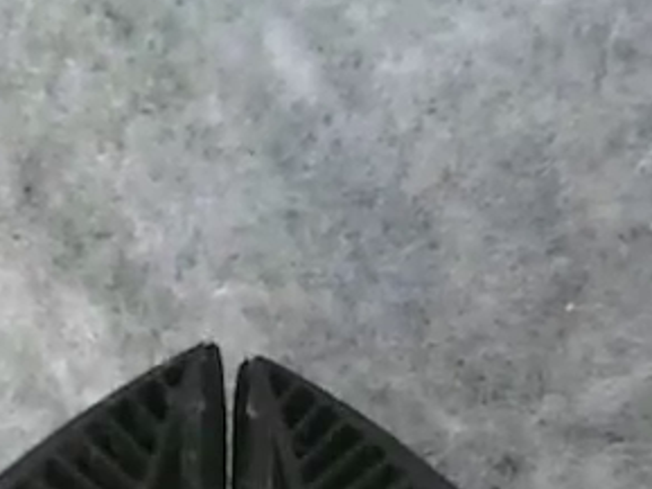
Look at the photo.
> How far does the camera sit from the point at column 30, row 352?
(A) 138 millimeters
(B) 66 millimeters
A
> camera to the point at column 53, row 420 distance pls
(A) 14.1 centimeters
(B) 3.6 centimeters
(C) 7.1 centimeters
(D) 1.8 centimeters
A
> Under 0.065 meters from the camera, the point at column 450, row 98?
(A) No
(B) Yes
A
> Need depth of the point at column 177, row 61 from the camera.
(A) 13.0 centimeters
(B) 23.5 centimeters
A
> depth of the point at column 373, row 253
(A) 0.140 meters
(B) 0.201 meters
A
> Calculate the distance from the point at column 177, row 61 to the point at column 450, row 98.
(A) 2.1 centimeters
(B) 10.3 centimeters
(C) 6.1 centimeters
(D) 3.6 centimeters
D
